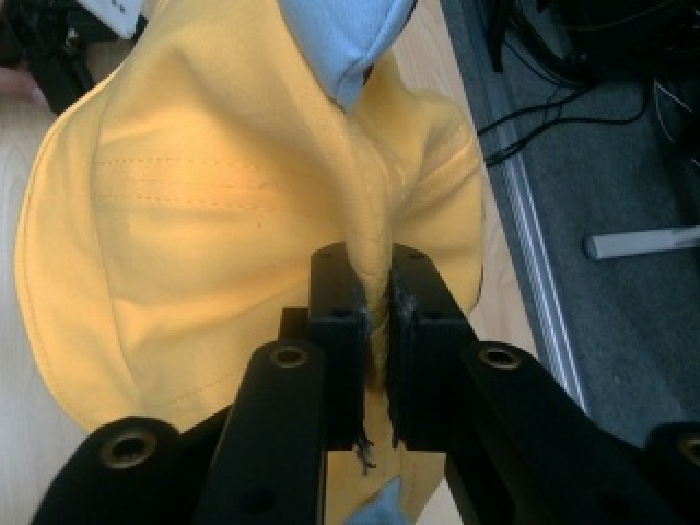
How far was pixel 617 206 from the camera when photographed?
5.177 feet

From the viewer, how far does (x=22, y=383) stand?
0.34 m

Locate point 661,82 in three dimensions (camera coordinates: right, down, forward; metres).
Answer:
(1.128, -0.657, 1.794)

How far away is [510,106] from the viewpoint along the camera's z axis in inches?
58.55

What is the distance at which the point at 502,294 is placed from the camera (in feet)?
1.77

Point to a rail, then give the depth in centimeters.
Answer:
(528, 263), 138.3 centimeters

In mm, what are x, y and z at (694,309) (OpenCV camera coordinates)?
(1119, 153, 1617)

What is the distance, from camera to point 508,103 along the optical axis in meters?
1.49

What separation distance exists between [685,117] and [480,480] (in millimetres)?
2191

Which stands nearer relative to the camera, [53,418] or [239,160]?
[239,160]

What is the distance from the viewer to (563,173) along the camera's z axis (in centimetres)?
151.3

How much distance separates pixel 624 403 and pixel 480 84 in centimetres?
102.7

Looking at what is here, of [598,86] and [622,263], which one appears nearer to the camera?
[622,263]

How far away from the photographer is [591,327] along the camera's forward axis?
142.6 cm

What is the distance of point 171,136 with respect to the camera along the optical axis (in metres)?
0.12

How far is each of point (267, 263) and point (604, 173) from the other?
170.9 cm

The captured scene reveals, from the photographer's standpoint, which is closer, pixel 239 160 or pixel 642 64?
pixel 239 160

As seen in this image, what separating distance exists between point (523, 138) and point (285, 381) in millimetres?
1560

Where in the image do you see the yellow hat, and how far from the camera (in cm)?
(217, 219), 12.4 cm
